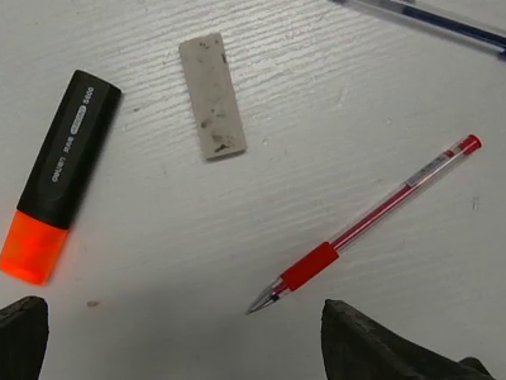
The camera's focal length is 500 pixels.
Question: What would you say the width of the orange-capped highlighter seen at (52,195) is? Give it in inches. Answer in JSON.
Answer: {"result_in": 1.1}

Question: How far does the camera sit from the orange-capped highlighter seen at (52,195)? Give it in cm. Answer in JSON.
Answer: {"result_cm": 23.7}

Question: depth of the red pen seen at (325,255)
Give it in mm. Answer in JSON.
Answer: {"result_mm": 247}

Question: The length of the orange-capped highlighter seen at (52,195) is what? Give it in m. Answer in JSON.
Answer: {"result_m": 0.103}

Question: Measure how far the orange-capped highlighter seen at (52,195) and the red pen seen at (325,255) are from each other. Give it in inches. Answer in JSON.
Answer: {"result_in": 5.4}

